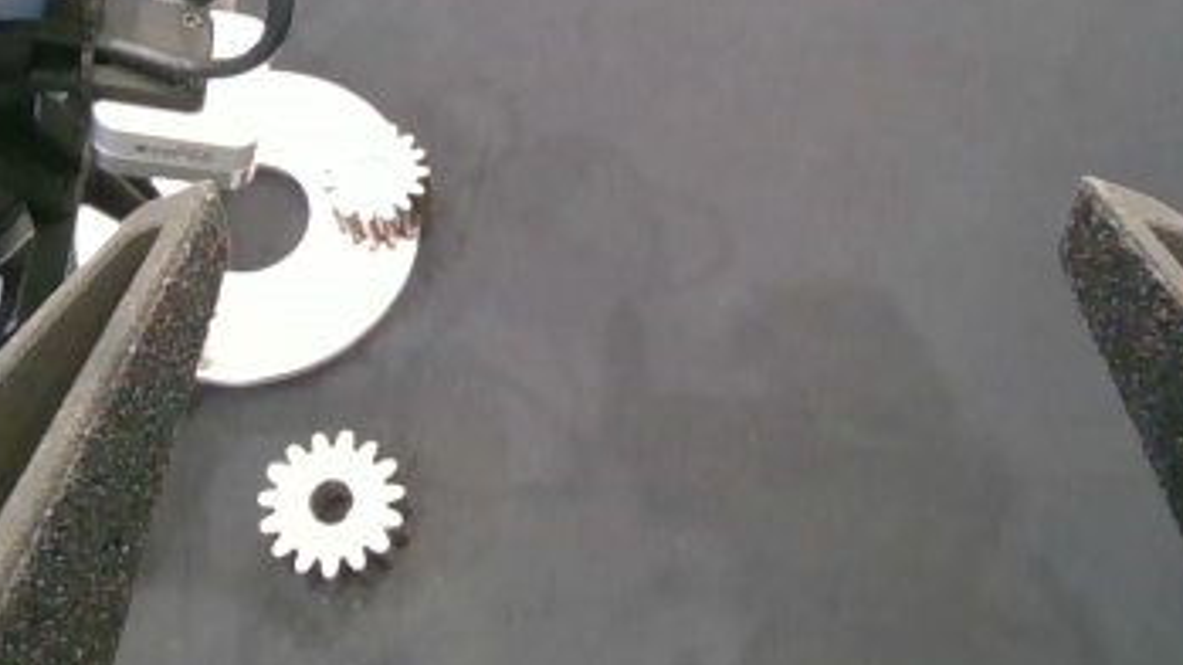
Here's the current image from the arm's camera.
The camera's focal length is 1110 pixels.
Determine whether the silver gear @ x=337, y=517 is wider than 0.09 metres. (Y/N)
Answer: N.
